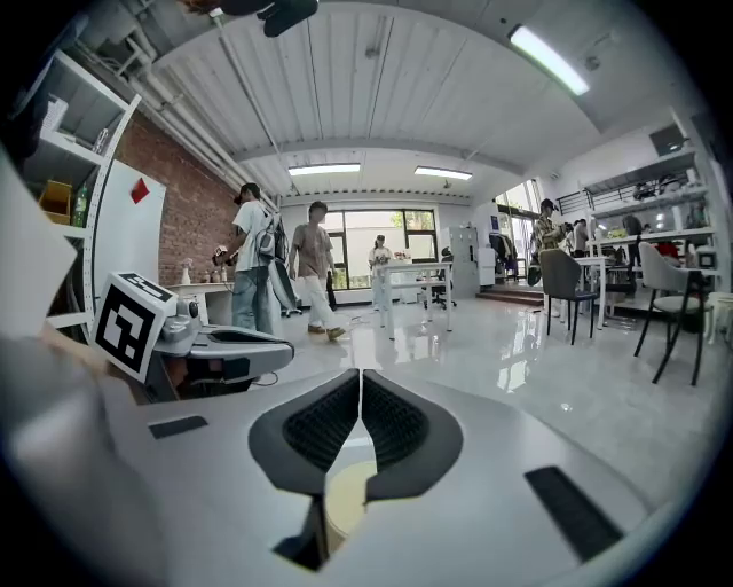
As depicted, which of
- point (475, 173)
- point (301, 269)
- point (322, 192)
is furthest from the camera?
point (322, 192)

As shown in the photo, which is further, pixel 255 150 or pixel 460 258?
pixel 460 258

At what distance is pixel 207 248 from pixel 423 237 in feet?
15.690

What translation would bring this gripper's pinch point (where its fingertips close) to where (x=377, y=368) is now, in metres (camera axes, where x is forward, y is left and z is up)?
(1.114, -0.117, -0.558)

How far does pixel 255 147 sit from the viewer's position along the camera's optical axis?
2086 mm

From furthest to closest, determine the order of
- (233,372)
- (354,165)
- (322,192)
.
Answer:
(322,192)
(354,165)
(233,372)

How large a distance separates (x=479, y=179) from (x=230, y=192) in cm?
538.8

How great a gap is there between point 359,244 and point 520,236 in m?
5.236

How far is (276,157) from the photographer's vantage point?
2285 millimetres

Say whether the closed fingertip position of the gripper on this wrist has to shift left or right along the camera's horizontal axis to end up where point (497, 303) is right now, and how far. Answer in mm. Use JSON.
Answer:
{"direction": "right", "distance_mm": 2841}

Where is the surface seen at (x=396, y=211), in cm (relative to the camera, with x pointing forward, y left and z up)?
(449.8, -94.5, 209.2)

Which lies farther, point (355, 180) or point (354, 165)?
point (355, 180)

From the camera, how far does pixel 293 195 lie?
3985 mm

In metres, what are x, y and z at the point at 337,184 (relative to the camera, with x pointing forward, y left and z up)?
(3.696, 0.597, 2.433)

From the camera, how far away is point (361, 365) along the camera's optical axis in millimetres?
1297

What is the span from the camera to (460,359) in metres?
1.182

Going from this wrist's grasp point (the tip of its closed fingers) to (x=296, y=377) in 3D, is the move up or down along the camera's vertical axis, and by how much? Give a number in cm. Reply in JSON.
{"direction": "down", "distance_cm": 60.1}

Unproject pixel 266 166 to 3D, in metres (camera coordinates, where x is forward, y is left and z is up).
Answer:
(2.641, 1.833, 2.292)

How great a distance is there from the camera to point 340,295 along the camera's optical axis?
4.423 meters

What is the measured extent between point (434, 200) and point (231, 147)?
15.518 feet

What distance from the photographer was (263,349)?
0.151 meters

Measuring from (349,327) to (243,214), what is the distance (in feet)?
6.154

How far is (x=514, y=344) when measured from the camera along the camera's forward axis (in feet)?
4.039

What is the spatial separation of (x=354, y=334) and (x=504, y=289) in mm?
3743

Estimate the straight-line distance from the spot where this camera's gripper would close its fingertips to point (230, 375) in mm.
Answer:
112

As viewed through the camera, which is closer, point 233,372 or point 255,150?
point 233,372

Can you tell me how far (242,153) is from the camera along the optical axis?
2083 mm
